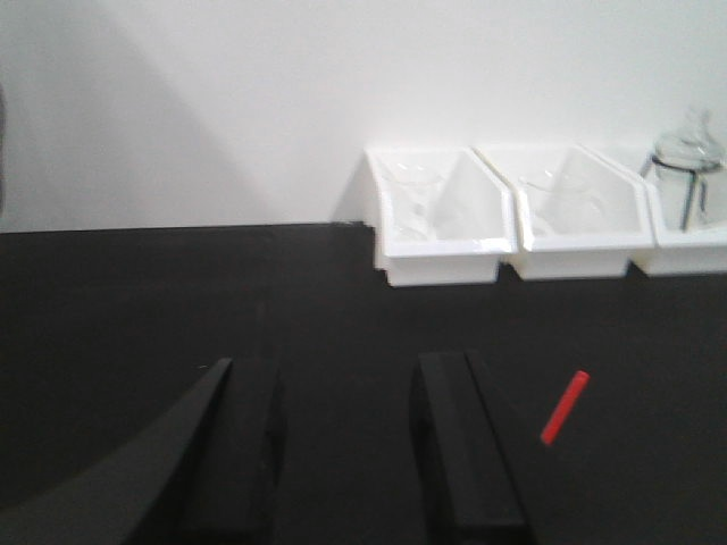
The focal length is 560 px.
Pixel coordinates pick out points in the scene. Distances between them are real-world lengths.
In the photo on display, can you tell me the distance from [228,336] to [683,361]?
17.65 inches

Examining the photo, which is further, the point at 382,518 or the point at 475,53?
the point at 475,53

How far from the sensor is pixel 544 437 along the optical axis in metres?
0.37

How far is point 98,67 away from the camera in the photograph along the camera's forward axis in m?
0.72

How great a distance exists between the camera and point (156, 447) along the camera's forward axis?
8.0 centimetres

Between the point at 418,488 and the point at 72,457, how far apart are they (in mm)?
267

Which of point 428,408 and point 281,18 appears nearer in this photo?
point 428,408

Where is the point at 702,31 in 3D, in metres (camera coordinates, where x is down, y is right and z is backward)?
(-0.302, 0.487, -0.775)

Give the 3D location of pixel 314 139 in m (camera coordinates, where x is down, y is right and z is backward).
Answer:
(-0.157, -0.051, -0.792)

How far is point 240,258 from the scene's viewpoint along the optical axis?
739 millimetres

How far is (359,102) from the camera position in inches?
30.53

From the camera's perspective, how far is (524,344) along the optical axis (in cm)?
56.7

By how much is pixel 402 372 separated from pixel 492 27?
488mm

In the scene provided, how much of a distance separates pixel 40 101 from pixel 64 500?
796mm

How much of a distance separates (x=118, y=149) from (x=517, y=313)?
0.56 m

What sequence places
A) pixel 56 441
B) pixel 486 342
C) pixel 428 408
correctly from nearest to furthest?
pixel 428 408
pixel 56 441
pixel 486 342

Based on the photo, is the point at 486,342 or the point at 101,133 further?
the point at 101,133

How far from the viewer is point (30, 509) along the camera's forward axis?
66mm

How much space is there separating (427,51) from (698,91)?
15.95 inches

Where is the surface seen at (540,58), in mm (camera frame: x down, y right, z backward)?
(-263, 261, -772)

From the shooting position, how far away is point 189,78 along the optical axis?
0.74 m

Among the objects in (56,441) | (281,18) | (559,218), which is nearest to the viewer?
(56,441)

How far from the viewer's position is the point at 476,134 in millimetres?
812
